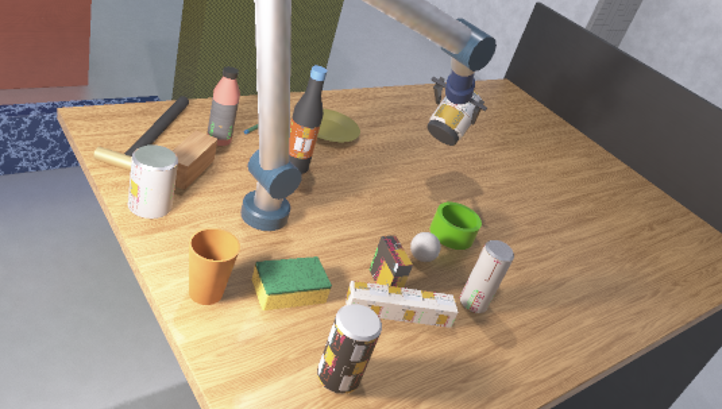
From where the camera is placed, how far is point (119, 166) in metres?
1.186

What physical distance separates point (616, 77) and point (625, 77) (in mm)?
29

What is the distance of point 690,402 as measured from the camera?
246.8 cm

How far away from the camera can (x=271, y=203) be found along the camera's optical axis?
114.6 cm

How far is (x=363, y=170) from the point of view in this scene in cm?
141.4

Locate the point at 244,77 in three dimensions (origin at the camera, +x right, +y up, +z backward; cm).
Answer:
(-50.1, 54.7, -273.1)

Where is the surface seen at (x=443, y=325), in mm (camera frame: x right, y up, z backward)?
(140, -206, -1090)

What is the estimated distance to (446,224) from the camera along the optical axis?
125.3 cm

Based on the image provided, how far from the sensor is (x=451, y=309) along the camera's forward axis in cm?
107.3

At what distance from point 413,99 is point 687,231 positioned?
79.0cm

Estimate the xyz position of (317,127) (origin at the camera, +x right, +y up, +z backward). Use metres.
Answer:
(-0.087, 0.155, -1.282)

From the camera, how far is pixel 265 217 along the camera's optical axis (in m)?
1.142

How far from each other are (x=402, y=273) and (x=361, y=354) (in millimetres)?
228

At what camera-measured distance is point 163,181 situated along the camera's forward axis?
1.067 meters

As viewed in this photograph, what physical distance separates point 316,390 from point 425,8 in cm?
60.4

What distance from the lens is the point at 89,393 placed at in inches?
72.76

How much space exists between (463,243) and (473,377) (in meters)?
0.317

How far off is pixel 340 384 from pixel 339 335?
87mm

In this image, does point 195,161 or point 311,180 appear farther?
point 311,180
